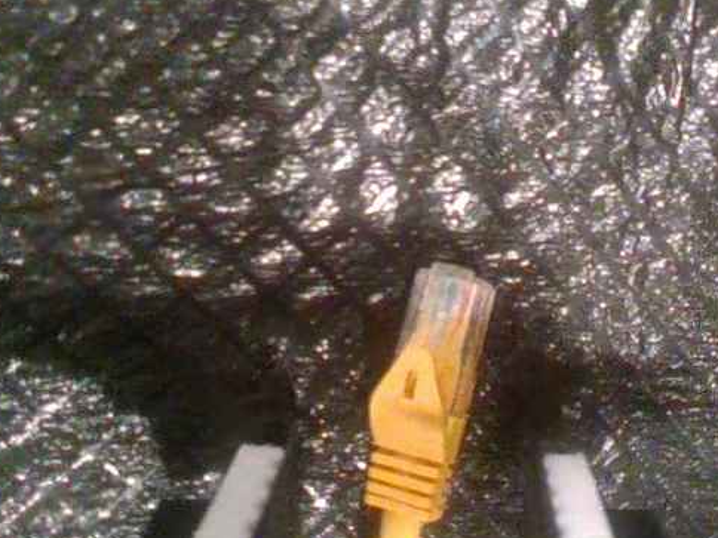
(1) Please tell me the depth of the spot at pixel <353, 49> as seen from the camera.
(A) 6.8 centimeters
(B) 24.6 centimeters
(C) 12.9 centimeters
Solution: C
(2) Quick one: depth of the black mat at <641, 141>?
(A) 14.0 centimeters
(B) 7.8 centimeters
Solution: A
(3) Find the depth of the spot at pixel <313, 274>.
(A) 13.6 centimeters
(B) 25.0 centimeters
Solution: A
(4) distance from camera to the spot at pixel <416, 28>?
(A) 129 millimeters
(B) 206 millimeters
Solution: A
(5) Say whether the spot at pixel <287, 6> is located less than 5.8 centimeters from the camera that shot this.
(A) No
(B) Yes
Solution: A
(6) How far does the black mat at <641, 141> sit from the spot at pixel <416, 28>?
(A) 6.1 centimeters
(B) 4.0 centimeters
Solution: B
